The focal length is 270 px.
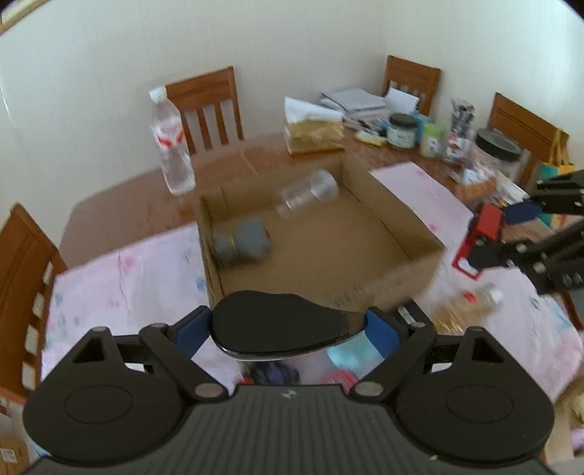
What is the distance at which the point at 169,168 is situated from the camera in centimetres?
48.4

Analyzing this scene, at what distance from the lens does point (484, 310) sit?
24.9cm

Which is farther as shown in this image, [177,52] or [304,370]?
[177,52]

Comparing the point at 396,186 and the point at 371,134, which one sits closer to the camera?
the point at 396,186

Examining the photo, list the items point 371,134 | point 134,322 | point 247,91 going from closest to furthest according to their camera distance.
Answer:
point 134,322 → point 371,134 → point 247,91

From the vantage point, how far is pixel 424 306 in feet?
0.993

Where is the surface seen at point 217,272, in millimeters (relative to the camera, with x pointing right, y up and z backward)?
(-91, -34, -335)

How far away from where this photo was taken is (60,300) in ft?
1.108

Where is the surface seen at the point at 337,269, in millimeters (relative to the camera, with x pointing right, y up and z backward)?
(62, -30, -342)

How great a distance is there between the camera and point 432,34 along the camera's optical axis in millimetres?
900

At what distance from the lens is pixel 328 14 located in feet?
3.325

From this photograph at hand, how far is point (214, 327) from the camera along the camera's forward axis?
134 mm

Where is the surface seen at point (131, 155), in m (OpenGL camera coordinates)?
(-0.761, 0.434, -1.105)

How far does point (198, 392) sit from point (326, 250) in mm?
318

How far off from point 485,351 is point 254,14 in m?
1.403

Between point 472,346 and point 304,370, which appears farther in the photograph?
point 304,370

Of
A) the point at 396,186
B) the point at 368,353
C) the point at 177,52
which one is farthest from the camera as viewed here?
the point at 177,52

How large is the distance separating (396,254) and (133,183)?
60.8 centimetres

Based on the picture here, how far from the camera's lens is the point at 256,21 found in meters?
0.935

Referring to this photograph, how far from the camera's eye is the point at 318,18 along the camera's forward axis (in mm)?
1017

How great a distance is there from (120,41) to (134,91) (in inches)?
10.38

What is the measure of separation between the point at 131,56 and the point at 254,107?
670mm

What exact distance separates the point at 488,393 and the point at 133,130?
4.528 feet
